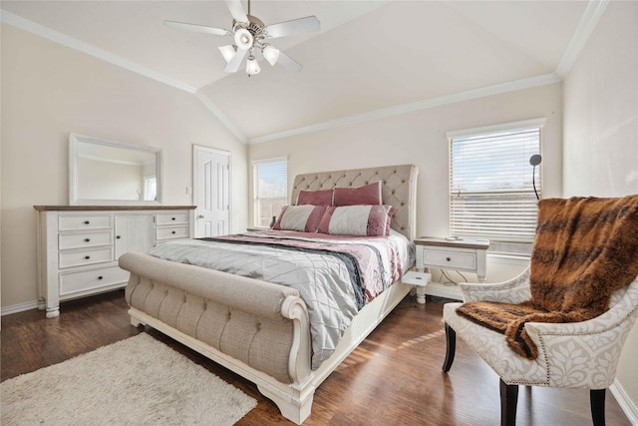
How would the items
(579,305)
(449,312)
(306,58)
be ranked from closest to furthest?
(579,305)
(449,312)
(306,58)

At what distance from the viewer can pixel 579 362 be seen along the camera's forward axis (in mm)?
1026

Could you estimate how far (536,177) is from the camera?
2.72 meters

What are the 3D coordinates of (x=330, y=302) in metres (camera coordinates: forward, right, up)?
(1.44, 0.06, -0.49)

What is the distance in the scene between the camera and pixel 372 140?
3736 millimetres

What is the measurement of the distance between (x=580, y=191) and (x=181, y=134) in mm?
4792

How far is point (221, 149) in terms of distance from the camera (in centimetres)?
471

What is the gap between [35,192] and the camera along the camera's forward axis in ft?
9.25

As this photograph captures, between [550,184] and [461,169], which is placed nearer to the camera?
[550,184]

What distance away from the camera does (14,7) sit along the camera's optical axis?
101 inches

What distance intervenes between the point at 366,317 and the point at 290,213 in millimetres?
1792

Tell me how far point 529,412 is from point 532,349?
2.00 ft

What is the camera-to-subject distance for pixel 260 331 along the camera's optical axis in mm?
1396

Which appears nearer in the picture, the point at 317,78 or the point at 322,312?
the point at 322,312

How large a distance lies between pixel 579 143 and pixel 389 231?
5.63 feet

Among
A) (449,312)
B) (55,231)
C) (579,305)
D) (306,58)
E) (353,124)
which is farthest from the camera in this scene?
(353,124)

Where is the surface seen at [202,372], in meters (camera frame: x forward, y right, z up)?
(1.65, -0.72, -0.99)

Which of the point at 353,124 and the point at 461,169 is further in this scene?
the point at 353,124

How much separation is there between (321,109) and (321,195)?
1.32 m

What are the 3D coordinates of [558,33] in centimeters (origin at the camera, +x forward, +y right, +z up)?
(212, 191, 143)

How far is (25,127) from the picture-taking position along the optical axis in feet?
8.99

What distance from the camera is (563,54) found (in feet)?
7.55

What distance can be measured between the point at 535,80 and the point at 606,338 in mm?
2696
